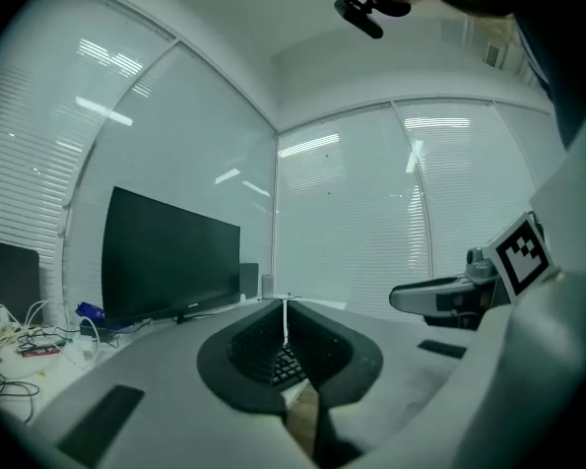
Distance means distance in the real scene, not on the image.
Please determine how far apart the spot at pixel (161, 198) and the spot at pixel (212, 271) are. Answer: roughly 0.406 m
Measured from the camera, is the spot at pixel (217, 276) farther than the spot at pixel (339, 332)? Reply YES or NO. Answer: YES
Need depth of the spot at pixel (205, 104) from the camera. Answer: roughly 0.663 m
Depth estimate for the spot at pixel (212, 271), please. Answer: roughly 0.586 m
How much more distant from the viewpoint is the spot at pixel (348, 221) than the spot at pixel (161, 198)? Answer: roughly 0.518 m
